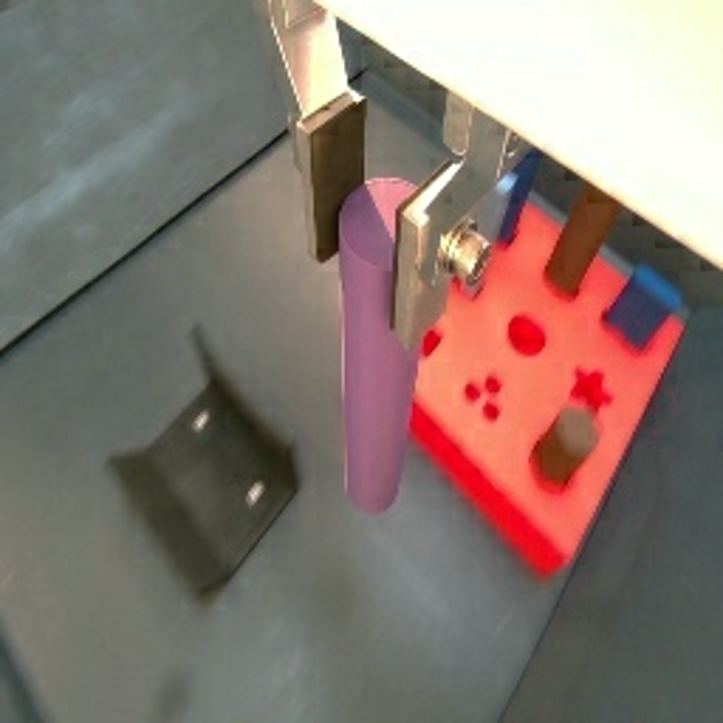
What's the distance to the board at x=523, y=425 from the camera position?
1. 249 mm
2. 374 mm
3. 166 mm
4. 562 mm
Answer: 2
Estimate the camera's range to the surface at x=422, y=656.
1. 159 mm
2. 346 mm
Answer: 2
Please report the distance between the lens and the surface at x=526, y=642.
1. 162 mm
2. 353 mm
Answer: 2
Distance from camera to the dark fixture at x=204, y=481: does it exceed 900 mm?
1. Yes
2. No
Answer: 2
